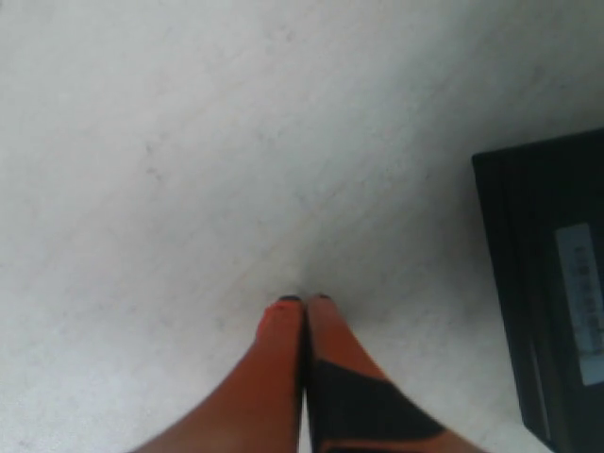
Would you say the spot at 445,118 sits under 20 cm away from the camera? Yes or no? yes
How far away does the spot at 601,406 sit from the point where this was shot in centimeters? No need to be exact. 12 cm
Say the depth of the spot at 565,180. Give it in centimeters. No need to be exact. 11 cm
